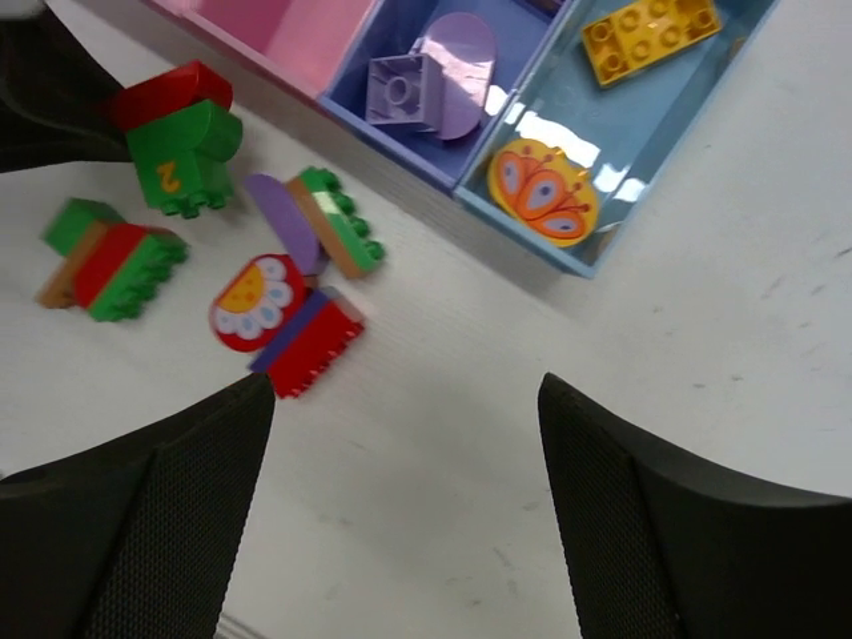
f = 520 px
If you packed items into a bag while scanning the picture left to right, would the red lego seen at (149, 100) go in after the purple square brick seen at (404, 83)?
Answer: no
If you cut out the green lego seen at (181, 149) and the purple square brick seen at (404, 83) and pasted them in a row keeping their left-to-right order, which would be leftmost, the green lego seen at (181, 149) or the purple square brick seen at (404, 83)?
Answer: the green lego
